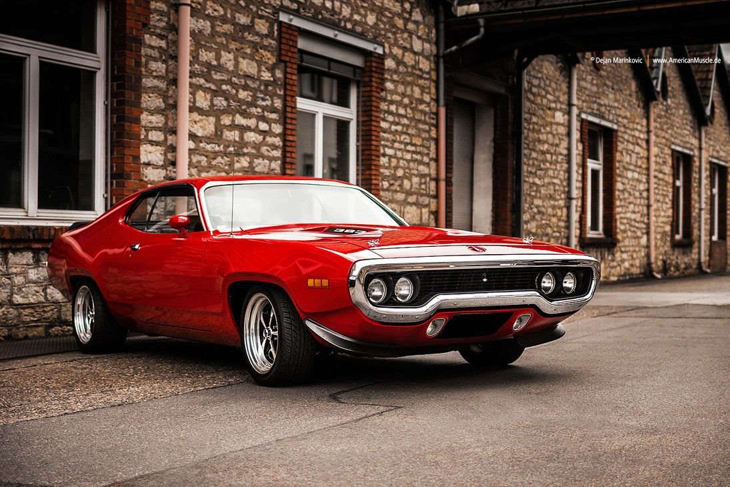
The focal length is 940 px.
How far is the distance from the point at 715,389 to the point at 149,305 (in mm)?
3829

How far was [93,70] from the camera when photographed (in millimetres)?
9391

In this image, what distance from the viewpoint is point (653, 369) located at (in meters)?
6.50

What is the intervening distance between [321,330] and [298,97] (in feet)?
23.4

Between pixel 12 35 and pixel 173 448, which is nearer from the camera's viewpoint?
pixel 173 448

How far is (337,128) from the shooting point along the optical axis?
12.9 meters

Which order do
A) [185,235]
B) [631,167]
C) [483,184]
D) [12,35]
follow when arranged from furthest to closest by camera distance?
[631,167] → [483,184] → [12,35] → [185,235]

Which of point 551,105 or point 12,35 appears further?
point 551,105

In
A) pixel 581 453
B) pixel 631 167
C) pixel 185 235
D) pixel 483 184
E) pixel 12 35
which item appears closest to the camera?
pixel 581 453

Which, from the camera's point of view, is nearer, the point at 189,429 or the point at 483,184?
the point at 189,429

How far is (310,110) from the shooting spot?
40.3 ft

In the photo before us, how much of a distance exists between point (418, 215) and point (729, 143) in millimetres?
20682

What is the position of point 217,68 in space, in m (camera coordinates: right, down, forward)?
(-1.63, -1.94, 10.45)

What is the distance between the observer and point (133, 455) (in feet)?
13.4

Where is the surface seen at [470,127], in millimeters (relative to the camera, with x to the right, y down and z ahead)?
(1886, -2083, 16859)

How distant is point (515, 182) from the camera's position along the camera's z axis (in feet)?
56.0

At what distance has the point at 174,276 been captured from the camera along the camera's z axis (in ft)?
21.1

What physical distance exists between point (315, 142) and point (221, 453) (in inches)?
343

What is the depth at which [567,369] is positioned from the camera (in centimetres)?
651

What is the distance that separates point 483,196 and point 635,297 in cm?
354

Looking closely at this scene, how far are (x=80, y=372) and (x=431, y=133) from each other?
347 inches

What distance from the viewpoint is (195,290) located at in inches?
245

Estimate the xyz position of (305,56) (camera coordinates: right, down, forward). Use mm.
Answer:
(-755, -2380, 11984)
